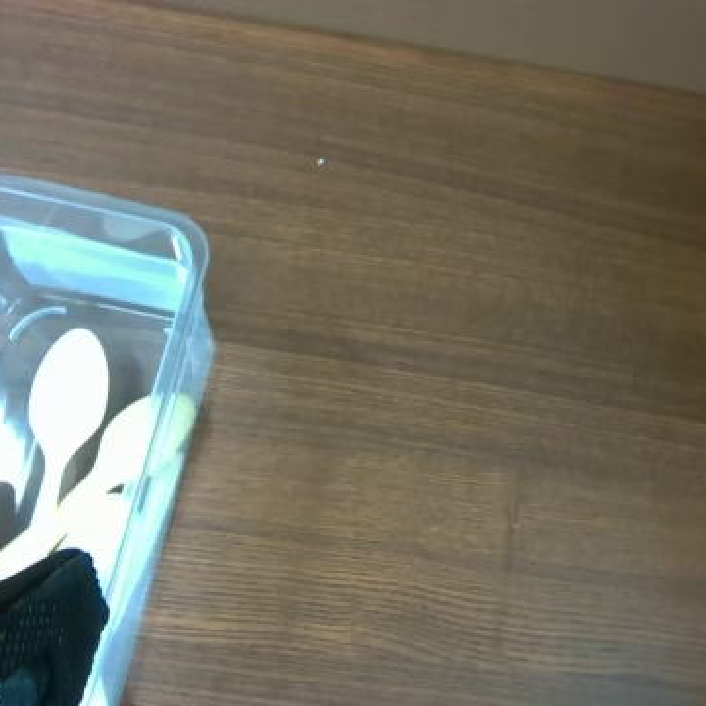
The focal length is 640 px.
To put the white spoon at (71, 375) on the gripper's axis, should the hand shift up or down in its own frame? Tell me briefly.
Shift down.
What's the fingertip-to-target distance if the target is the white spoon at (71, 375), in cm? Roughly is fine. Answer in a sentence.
Measured at the fingertips, my distance to the white spoon at (71, 375) is 28 centimeters.
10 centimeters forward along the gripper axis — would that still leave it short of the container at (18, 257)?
Yes
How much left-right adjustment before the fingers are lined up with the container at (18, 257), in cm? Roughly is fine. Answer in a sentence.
In the left-right direction, the container at (18, 257) is displaced from the claw by 19 centimeters to the left.
